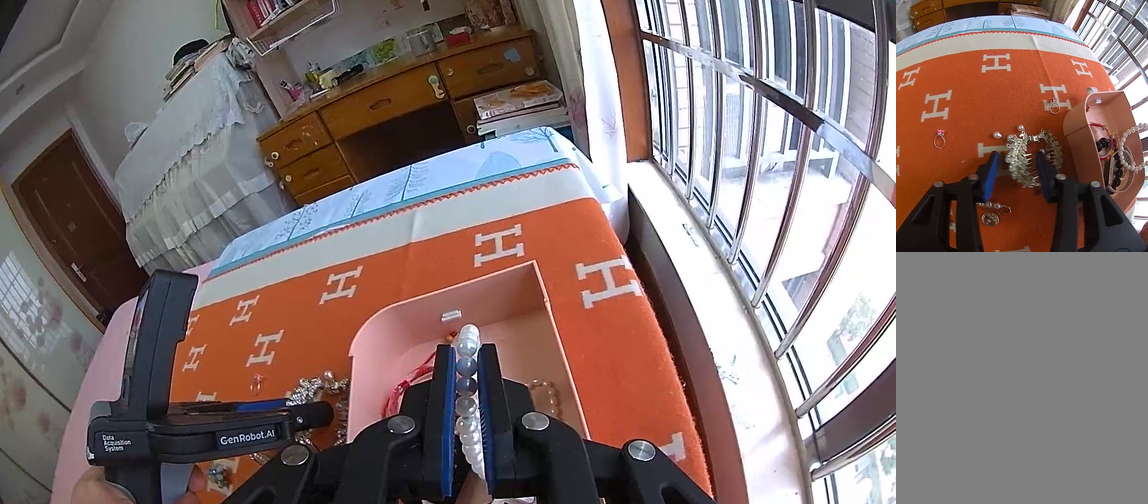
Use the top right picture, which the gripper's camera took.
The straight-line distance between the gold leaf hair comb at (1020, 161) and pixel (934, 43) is 29.0 cm.
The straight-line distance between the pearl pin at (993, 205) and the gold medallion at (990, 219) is 2.0 cm.
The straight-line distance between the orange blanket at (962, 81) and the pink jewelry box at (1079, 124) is 15.7 cm.
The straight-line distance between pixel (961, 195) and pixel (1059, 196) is 6.1 cm.
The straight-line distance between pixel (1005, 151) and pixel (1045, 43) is 22.4 cm.
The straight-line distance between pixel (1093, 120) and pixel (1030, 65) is 13.1 cm.
